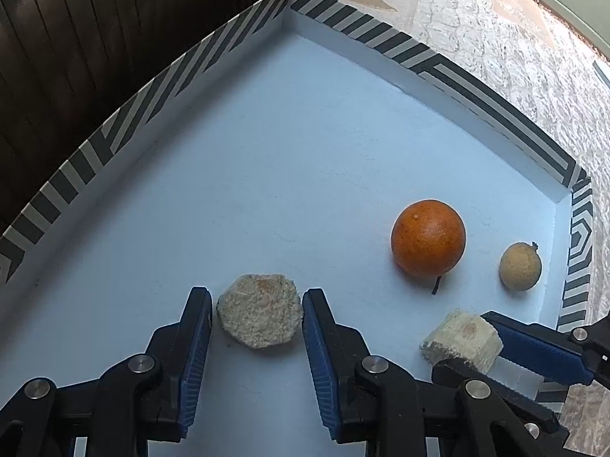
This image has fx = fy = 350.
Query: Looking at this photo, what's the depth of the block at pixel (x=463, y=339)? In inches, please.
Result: 4.2
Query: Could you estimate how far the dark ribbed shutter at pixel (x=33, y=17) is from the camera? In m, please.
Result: 0.162
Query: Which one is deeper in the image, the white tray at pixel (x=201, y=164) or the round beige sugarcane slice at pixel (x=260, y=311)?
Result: white tray
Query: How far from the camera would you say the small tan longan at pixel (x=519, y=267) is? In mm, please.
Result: 129
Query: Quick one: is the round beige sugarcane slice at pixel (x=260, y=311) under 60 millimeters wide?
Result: yes
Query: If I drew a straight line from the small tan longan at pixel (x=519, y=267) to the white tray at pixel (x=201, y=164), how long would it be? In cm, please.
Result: 16.1
